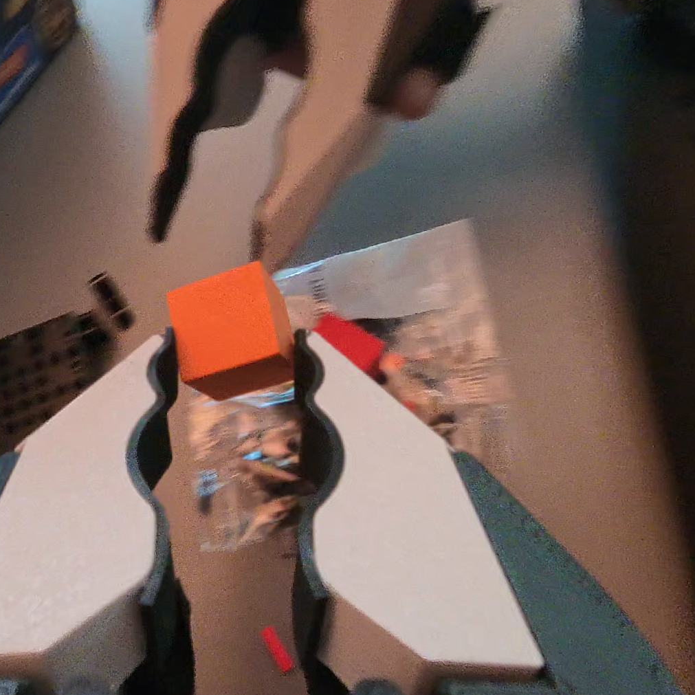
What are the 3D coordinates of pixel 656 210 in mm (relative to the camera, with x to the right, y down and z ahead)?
(115, -51, 254)

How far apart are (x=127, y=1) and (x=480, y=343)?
30.8 centimetres

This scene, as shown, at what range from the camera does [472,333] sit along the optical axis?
0.245 m

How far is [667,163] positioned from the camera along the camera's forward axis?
0.858 feet

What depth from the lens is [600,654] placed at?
0.221 feet

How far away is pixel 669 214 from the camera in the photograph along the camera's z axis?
0.252 metres

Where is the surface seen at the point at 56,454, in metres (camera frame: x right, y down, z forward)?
(-0.049, 0.018, 0.083)

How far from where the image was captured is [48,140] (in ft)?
0.989

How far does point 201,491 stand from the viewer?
8.48 inches

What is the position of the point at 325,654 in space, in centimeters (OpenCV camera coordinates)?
(-0.3, 4.1, 7.0)

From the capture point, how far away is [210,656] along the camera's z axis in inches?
7.49

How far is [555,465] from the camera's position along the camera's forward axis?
0.742 ft

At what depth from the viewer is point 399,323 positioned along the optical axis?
0.245 meters
